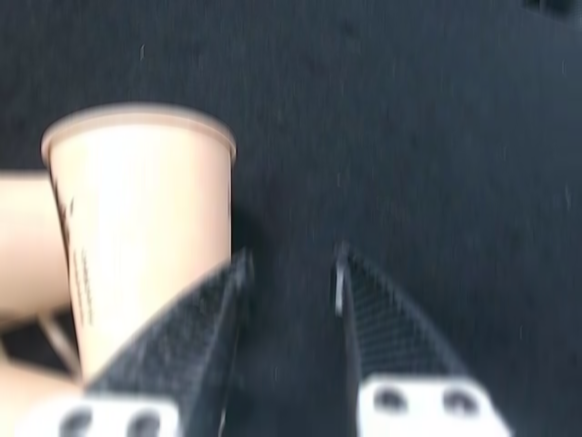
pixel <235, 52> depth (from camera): 0.244 metres
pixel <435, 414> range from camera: 0.081 metres
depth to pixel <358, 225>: 0.213 metres
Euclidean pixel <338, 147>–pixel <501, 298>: 0.114 metres
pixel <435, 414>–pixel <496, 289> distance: 0.152 metres
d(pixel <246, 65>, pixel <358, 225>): 0.114 metres
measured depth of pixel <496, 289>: 0.212 metres
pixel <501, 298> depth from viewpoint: 0.210 metres
